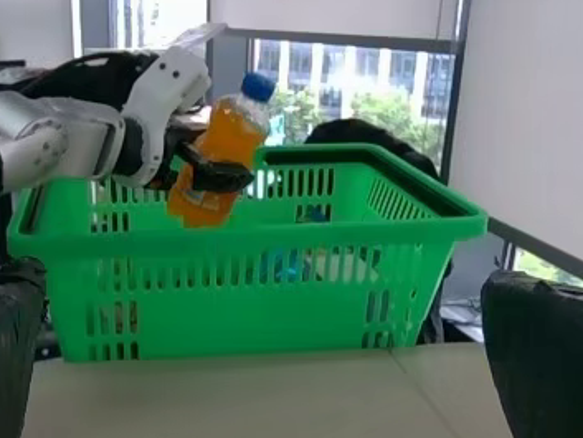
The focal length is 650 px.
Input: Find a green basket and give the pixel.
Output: (253, 281)
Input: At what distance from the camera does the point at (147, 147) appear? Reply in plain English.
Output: Around 0.502 meters.
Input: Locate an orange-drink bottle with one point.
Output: (223, 142)
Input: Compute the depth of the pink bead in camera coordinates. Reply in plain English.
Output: I don't see the pink bead anywhere in the frame.
